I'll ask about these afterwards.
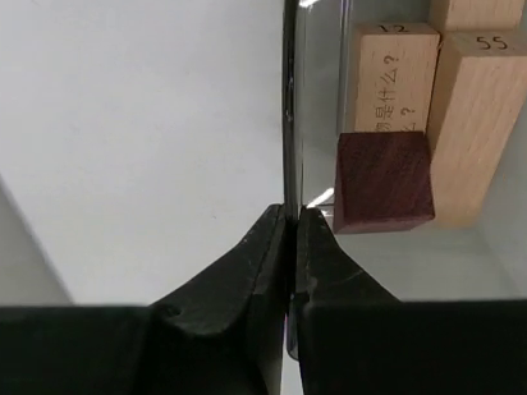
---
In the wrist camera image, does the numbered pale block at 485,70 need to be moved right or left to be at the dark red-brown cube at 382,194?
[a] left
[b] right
[a] left
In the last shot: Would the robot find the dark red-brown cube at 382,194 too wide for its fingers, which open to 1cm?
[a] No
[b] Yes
[b] Yes
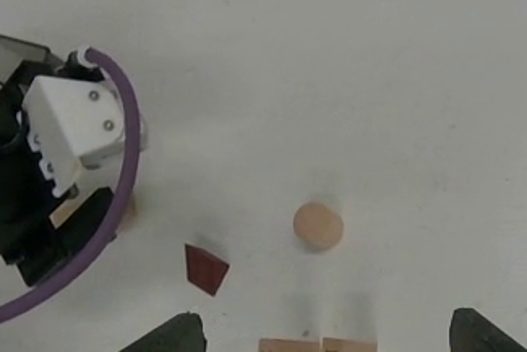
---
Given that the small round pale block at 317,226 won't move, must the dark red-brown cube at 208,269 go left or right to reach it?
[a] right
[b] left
[a] right
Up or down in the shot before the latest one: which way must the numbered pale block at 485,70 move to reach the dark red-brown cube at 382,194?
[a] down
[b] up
[a] down
